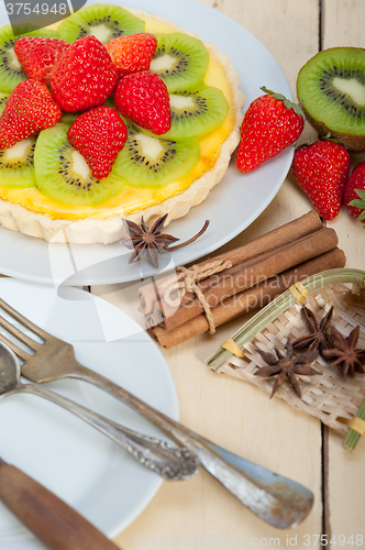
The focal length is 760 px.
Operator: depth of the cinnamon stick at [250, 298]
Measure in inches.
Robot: 11.6 in
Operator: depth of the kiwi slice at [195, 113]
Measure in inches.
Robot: 12.8 in
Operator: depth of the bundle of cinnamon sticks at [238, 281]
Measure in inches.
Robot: 11.5 in
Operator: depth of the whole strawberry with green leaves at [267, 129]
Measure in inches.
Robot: 12.3 in
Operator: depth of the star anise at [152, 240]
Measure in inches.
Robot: 11.6 in
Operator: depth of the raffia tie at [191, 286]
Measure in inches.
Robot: 11.2 in
